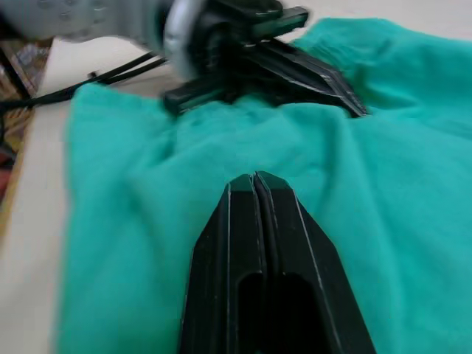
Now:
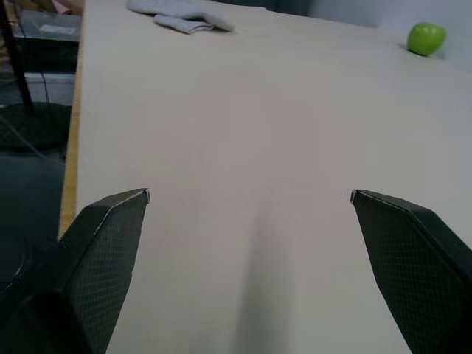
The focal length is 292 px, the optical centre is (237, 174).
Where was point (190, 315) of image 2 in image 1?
out of view
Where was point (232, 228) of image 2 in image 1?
hidden
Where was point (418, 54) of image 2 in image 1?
out of view
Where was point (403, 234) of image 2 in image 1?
on the gripper
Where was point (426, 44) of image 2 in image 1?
out of view
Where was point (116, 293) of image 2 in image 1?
on the gripper
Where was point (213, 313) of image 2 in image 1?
out of view
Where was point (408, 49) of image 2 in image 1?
out of view
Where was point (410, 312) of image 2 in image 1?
on the gripper
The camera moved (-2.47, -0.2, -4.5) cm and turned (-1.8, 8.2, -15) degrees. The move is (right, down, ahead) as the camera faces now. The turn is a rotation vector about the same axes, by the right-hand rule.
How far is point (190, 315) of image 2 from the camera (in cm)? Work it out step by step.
Match in image 1: out of view, so can't triangulate
Depth ≈ 12.4 cm
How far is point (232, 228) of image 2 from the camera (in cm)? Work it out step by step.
Match in image 1: hidden, so can't triangulate
Depth ≈ 16.4 cm
